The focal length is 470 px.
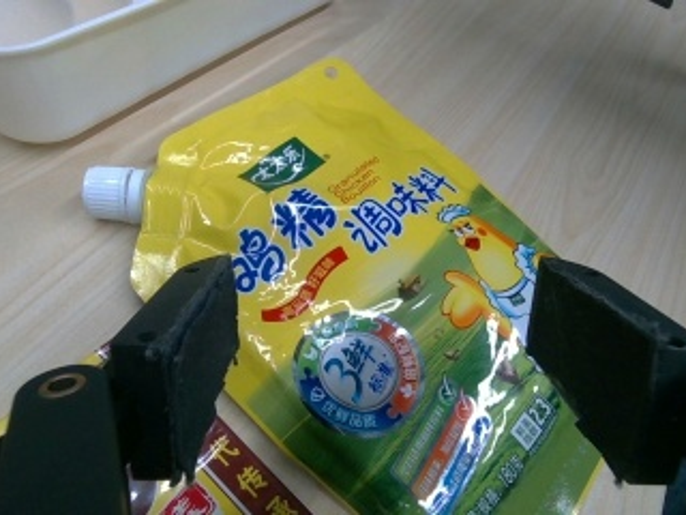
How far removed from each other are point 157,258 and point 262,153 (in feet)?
0.20

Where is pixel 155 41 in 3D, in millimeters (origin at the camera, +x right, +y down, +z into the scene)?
(-77, -89, 191)

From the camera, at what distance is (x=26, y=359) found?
15.0 cm

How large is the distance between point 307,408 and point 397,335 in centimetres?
3.9

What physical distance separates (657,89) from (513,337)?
0.886 ft

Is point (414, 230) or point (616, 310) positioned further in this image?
point (414, 230)

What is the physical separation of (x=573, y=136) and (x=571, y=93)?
4.3 centimetres

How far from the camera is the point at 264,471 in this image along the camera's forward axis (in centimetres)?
12.4

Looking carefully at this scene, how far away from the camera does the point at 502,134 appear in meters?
0.26

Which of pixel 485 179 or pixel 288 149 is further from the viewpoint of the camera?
pixel 485 179

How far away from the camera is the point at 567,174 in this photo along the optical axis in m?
0.25

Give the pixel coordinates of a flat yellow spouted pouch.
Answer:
(371, 247)

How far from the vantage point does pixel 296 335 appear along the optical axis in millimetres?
156

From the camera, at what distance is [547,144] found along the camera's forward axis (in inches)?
10.38

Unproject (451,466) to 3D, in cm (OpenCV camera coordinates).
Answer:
(3.2, 6.2, 13.9)

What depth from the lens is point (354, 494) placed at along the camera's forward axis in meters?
0.14

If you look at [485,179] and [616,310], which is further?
[485,179]

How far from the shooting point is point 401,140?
0.22 metres
